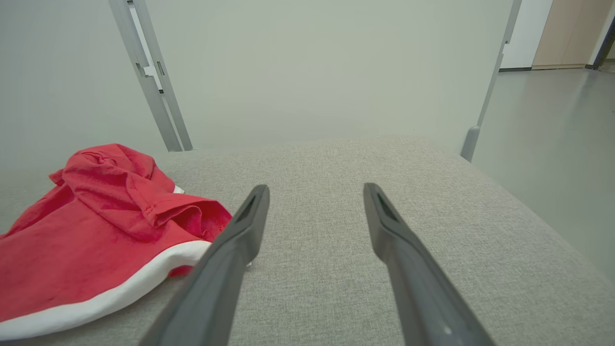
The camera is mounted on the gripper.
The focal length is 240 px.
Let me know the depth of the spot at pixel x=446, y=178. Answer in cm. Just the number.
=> 33.8
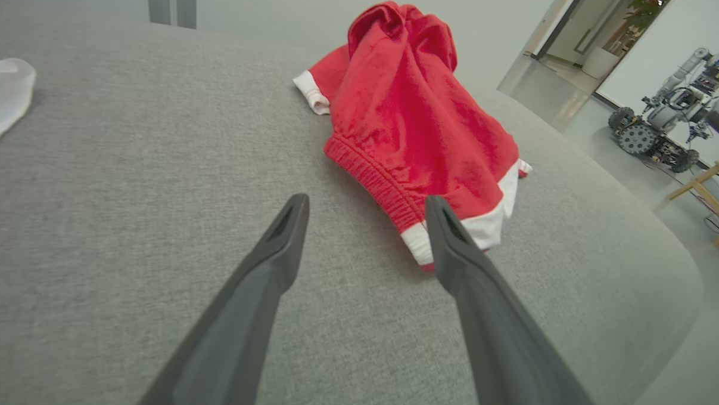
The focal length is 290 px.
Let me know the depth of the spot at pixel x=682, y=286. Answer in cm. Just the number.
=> 31.6
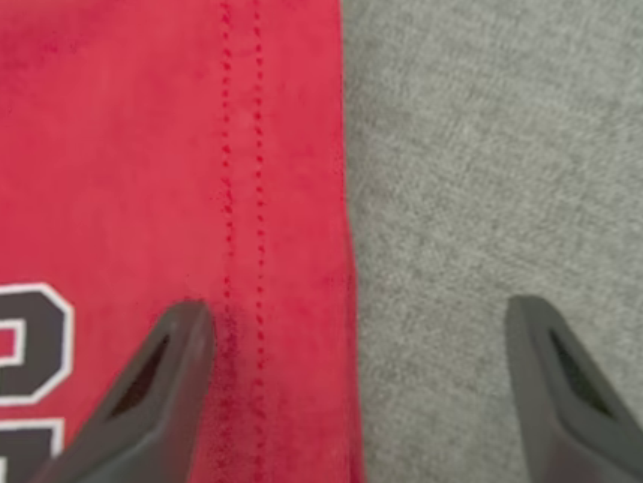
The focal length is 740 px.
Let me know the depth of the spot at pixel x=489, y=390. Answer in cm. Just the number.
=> 11.7
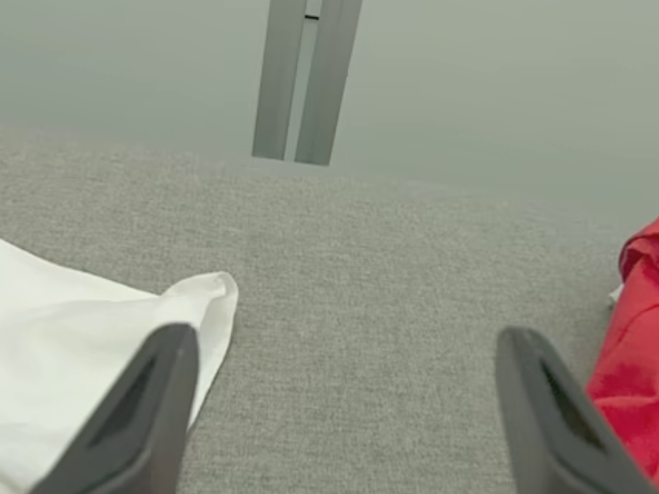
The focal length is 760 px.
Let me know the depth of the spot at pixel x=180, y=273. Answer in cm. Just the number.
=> 31.2
